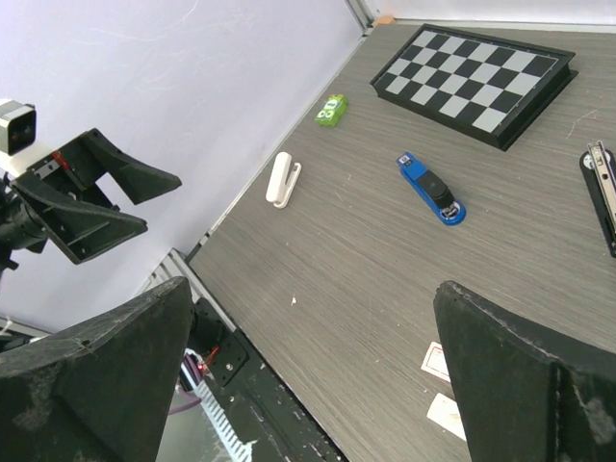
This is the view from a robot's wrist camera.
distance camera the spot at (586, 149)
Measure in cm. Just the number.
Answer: 52.9
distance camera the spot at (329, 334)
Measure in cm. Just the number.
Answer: 62.3
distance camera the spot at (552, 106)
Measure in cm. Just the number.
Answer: 58.9
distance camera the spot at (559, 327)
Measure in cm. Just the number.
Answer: 44.8
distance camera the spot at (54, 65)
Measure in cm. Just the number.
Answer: 72.5
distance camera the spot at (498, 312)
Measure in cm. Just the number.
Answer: 10.3
